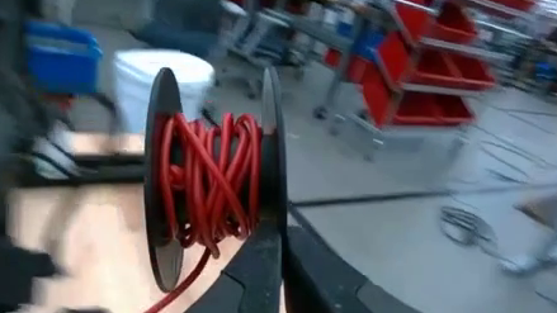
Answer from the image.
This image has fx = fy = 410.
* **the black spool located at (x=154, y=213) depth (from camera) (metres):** 0.11
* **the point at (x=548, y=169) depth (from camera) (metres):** 4.11
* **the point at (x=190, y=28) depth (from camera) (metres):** 2.94
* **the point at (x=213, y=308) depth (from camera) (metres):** 0.06
